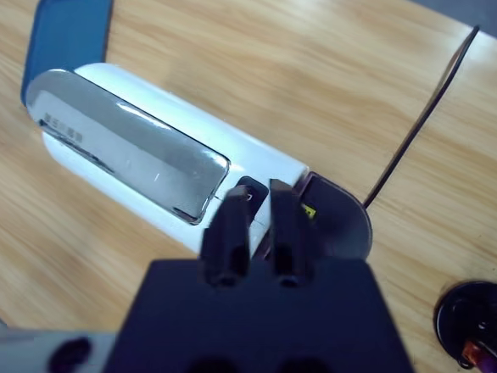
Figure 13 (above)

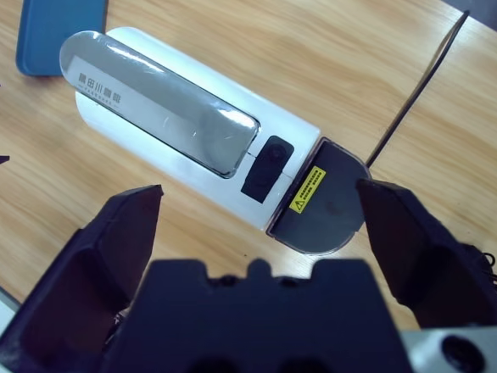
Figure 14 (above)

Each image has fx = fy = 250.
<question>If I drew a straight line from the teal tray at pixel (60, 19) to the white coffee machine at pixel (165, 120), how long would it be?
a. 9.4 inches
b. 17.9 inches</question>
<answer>b.</answer>
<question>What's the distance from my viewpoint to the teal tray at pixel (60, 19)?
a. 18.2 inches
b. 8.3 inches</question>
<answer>a.</answer>
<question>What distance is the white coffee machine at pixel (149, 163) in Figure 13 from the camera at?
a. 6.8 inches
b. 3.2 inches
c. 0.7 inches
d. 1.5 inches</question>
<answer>a.</answer>
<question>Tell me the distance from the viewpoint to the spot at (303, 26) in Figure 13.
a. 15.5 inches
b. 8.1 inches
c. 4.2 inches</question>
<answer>a.</answer>
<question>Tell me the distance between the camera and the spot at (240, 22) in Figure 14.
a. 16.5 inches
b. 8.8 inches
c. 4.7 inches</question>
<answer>a.</answer>
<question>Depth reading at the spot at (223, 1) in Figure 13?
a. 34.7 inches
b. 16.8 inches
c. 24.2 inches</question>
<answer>b.</answer>
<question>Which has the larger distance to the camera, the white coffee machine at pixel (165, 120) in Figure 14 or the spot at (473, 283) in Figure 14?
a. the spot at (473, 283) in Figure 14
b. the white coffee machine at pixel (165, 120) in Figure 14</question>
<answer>b.</answer>
